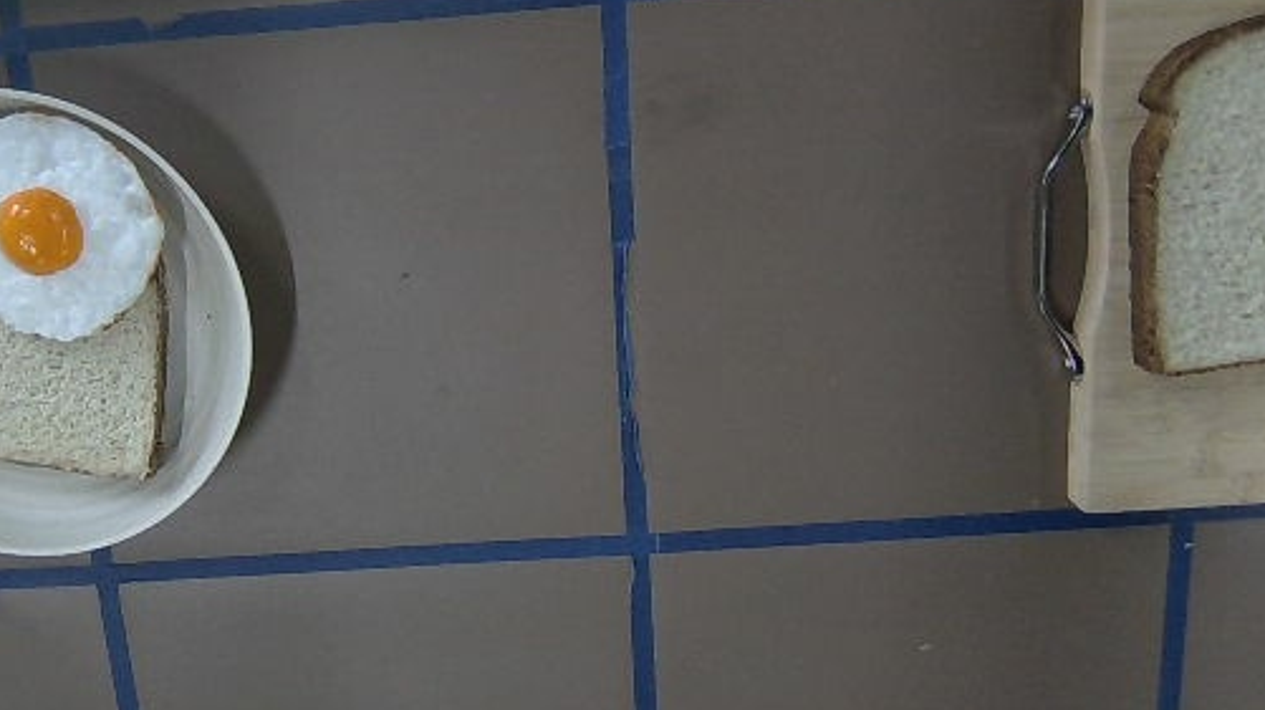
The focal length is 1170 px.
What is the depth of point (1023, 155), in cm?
47.7
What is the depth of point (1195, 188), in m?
0.456
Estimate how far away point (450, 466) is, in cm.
51.9
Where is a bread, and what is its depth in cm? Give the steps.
Location: (1230, 152)
Edge pixels: (1228, 26), (1228, 365)
Apparent size = 365 - 26 = 339 px
Actual size: about 13.3 cm
Distance from the camera = focal length * actual size / apparent size = 1170 * 13.3 / 339 = 45.9 cm
